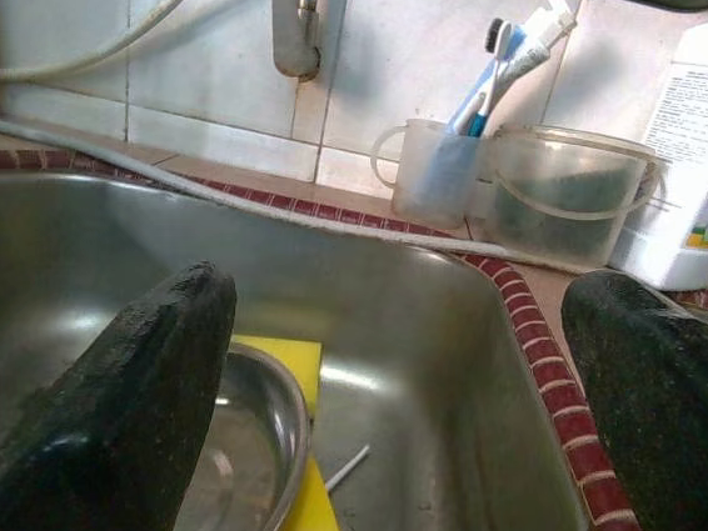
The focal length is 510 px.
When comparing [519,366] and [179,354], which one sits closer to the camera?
[179,354]

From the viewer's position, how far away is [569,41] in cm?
41.7

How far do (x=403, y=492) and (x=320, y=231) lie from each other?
203 mm

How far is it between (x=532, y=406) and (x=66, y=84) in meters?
0.480

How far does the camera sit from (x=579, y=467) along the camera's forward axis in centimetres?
19.6

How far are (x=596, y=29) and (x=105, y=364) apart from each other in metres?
0.467

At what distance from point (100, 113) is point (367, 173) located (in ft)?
0.847

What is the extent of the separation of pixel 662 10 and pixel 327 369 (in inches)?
15.92

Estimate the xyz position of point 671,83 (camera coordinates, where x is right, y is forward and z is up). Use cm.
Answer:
(23.8, 37.4, 13.7)

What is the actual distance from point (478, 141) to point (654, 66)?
170 millimetres

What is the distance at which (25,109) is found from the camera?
476 mm

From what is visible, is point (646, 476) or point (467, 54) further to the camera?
point (467, 54)

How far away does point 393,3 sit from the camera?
41.9 centimetres

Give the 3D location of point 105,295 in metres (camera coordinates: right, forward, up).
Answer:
(-0.214, 0.434, -0.026)

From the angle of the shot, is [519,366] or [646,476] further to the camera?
[519,366]

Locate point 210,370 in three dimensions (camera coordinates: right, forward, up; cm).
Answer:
(-2.5, 8.8, -1.8)

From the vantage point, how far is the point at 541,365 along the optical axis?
0.260 meters

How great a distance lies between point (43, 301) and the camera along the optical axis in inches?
16.28

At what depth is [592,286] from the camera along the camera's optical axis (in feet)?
0.311

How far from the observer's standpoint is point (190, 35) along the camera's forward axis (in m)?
0.442

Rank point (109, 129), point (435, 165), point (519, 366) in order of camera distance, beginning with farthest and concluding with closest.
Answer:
1. point (109, 129)
2. point (435, 165)
3. point (519, 366)

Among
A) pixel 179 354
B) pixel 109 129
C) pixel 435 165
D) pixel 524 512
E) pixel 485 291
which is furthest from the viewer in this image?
pixel 109 129

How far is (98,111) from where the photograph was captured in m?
0.474
